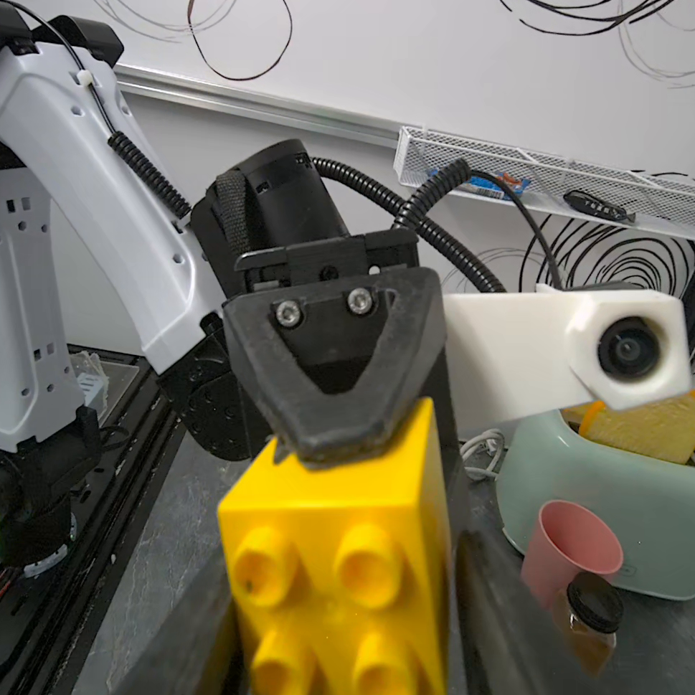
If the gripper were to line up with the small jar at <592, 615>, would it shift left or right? Easy: right.
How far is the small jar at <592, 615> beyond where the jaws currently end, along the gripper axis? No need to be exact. 179 mm ahead.
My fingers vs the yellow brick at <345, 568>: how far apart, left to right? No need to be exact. It comes to 2 mm left.
